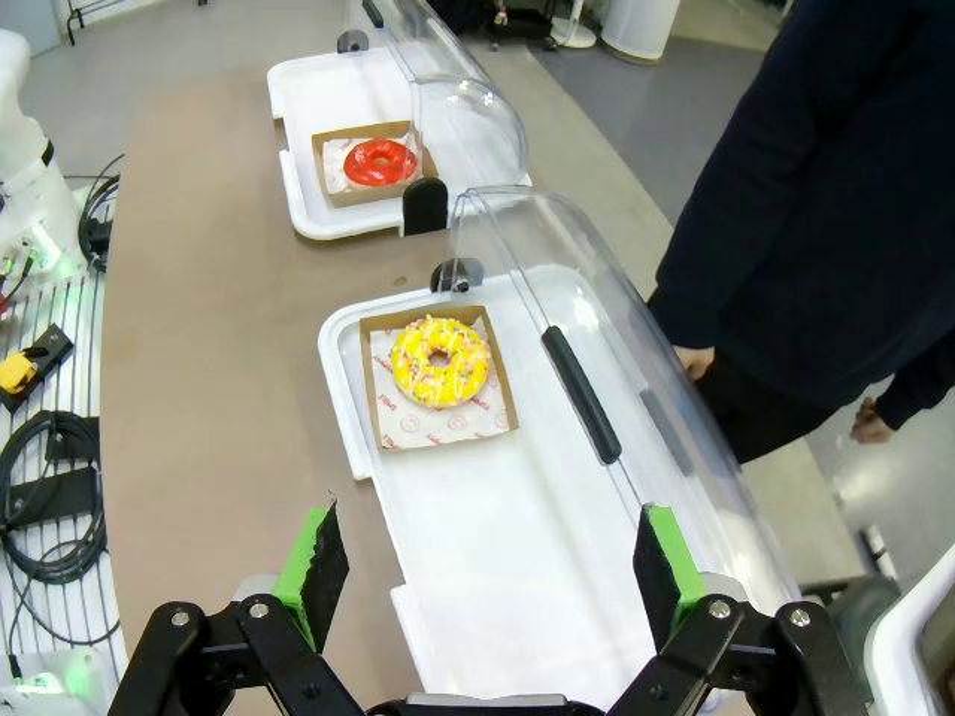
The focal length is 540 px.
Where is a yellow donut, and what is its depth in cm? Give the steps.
Location: (436, 387)
Edge pixels: (396, 340), (482, 384)
Apparent size = √((482 - 396)² + (384 - 340)²) = 97 px
Physical size ≈ 9.3 cm
Depth = focal length × physical size / apparent size = 540 × 9.3 / 97 = 51.8 cm
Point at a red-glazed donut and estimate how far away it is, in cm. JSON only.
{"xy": [379, 163], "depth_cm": 64.2}
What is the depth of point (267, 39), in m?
2.453
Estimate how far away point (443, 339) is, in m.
0.517
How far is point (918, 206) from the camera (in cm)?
31.4
